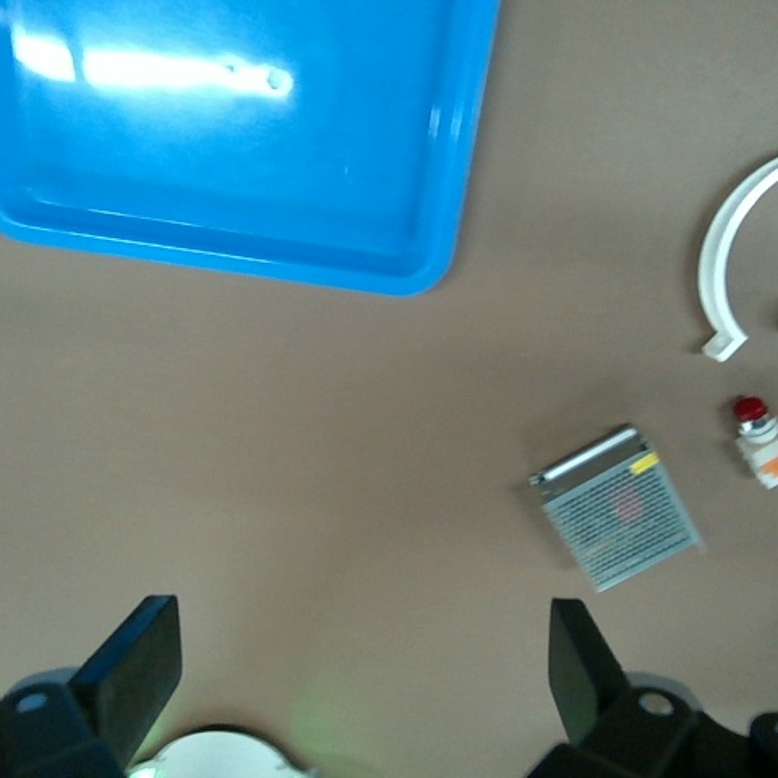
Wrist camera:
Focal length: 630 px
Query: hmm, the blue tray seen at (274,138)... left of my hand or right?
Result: Left
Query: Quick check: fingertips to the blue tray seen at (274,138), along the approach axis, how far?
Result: Around 29.7 cm
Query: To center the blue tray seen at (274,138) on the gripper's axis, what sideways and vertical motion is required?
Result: 8.1 cm left, 21.9 cm up
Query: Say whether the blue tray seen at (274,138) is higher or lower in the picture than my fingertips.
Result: Higher
